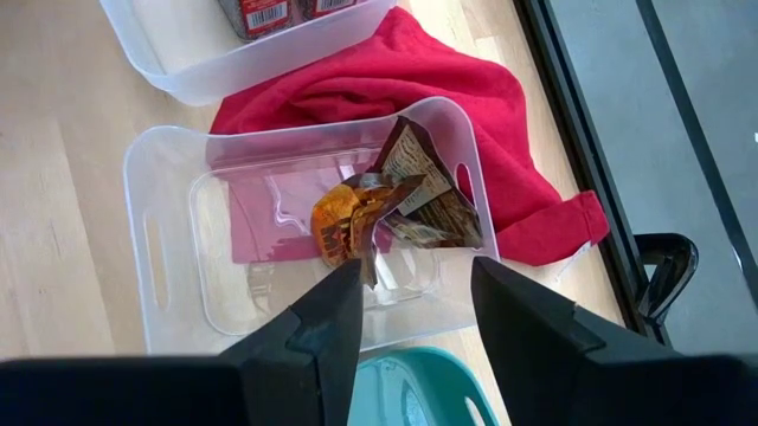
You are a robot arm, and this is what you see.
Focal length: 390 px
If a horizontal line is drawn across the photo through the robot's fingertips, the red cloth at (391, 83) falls above it.
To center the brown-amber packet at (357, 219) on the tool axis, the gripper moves 0.8 inches left and 0.9 inches down.
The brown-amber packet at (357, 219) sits 4.2 inches from the gripper's fingertips.
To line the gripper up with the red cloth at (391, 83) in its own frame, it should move 0.1 inches left and 1.8 inches up.
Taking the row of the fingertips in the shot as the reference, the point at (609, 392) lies below it.
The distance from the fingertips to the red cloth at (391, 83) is 6.7 inches.
